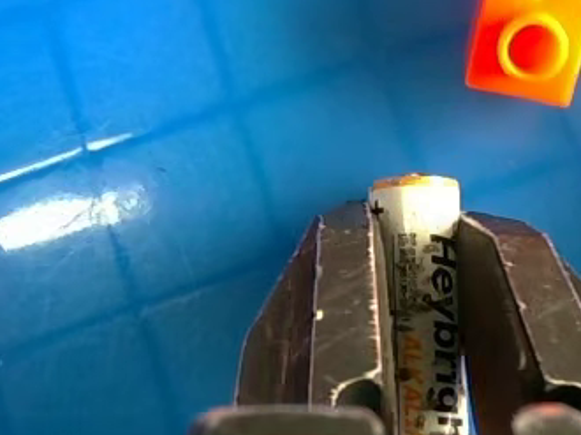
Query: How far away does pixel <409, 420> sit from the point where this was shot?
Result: Roughly 99 mm.
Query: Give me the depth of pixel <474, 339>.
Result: Roughly 93 mm.
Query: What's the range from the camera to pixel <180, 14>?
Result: Roughly 118 mm.
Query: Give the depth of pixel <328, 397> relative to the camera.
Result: Roughly 63 mm.
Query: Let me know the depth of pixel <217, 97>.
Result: Roughly 115 mm.
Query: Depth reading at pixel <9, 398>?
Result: Roughly 111 mm.
